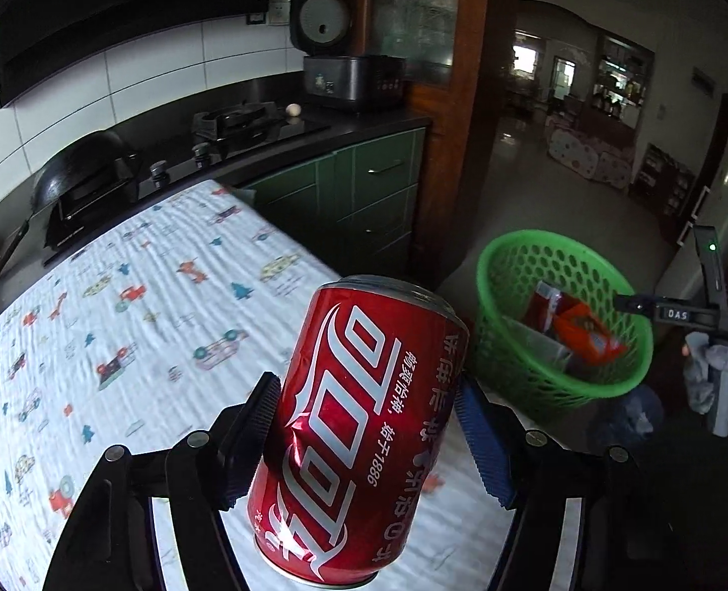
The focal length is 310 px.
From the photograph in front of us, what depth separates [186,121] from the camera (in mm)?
775

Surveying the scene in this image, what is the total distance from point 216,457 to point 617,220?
329.7cm

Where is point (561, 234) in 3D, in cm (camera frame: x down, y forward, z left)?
(-43.8, 185.5, -140.1)

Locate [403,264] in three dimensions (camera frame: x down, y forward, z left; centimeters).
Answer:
(-13.0, 130.3, -16.7)

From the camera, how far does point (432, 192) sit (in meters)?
1.087

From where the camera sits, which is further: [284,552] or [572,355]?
[572,355]

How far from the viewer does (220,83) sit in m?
0.795

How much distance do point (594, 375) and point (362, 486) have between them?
42.6 centimetres

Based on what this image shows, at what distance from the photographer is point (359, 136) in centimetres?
72.9

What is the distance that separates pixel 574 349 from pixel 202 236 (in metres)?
0.500

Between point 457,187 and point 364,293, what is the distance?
1.040 metres

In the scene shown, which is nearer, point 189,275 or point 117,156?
point 189,275

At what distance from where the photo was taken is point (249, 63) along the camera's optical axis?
814mm

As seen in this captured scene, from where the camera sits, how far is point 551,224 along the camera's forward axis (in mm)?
1933

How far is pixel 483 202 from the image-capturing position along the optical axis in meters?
2.028

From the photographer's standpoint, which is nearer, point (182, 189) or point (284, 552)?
point (284, 552)

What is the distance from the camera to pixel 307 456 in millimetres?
77
